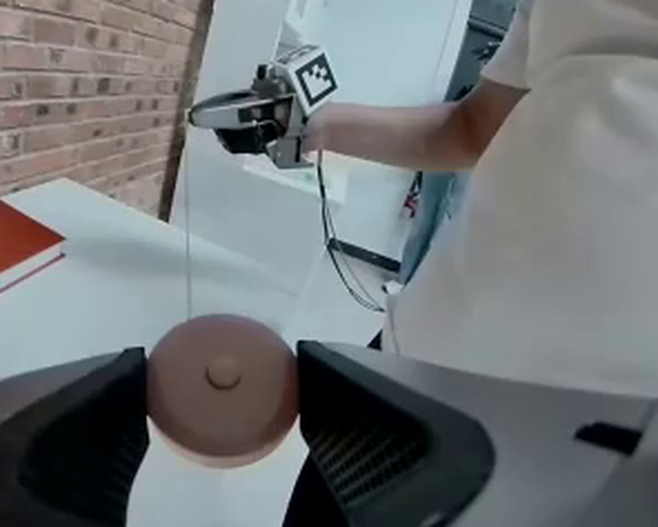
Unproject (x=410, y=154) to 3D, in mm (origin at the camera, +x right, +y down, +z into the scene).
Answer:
(119, -148, 472)

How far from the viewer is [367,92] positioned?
209.3 centimetres

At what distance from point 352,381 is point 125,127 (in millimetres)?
981

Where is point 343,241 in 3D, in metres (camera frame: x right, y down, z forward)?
(0.112, -0.165, 2.629)

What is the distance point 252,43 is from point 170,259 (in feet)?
2.542

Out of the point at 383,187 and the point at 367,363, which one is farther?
the point at 383,187

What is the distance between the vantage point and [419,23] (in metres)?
1.888

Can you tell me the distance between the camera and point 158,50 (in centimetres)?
75.8

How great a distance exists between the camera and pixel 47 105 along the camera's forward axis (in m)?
0.472

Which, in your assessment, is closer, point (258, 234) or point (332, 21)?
point (258, 234)

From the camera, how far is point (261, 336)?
0.361 feet

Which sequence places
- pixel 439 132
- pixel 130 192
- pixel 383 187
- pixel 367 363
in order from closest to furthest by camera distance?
pixel 367 363 → pixel 439 132 → pixel 130 192 → pixel 383 187

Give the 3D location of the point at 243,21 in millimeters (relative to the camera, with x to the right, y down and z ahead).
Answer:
(-229, -761, 861)

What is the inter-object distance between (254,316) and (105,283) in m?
0.236

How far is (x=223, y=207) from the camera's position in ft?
3.833

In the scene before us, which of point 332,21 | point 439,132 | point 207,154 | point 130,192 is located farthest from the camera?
point 332,21

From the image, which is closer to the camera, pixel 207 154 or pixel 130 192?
pixel 130 192

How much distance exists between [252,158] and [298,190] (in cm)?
21.5

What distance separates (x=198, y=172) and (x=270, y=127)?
807 mm

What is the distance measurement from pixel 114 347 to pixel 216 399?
0.351m

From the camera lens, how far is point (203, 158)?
1.085 metres

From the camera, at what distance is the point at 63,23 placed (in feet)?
1.326

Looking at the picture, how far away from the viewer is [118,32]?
569 millimetres
